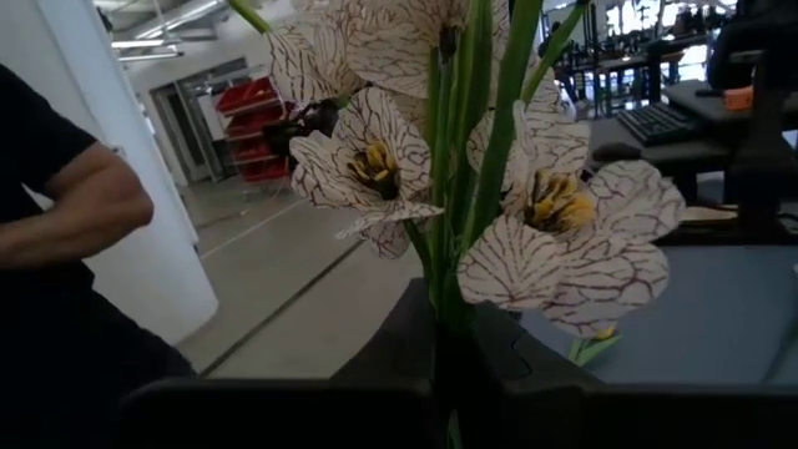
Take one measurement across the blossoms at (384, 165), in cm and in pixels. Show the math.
True size ~ 2.4 cm
Edges: (336, 206), (420, 135)
Size in pixels = sqrt((420 - 336)**2 + (206 - 135)**2) = 110 px
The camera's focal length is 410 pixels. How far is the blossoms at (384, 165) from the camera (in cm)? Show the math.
Distance from the camera = focal length * true size / size in pixels = 410 * 2.4 / 110 = 8.9 cm
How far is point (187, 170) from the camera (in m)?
5.37
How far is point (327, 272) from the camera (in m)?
3.00
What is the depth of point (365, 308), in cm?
240.5
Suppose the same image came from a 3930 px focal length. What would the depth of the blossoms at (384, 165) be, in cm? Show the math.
Distance from the camera = focal length * true size / size in pixels = 3930 * 2.4 / 110 = 85.7 cm
